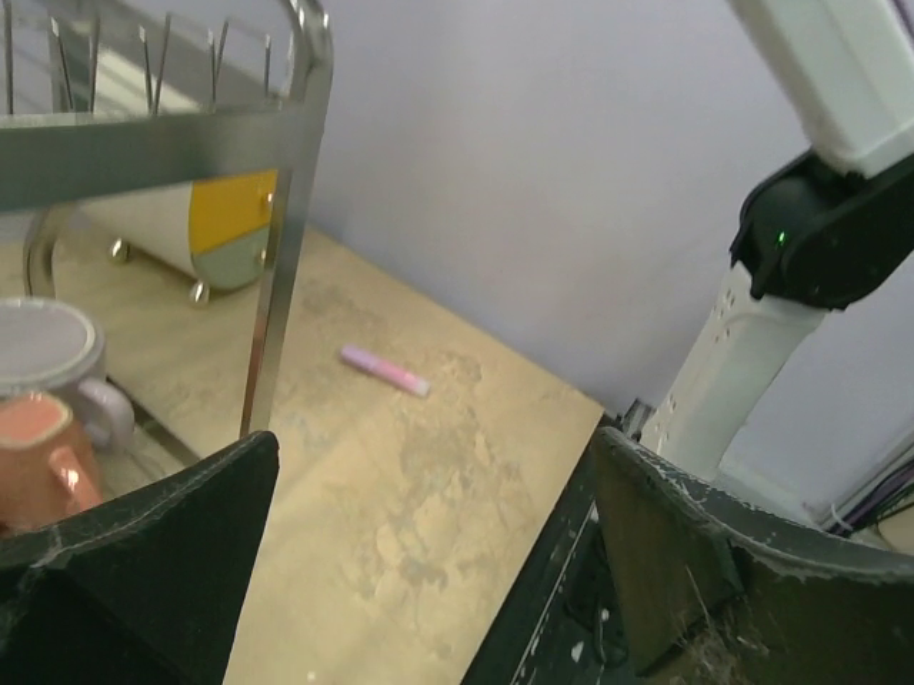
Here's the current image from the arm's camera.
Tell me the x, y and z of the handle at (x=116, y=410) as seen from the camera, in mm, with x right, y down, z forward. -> -251, 45, 397
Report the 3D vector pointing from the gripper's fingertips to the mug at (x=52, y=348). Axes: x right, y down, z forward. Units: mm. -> -289, -24, 248
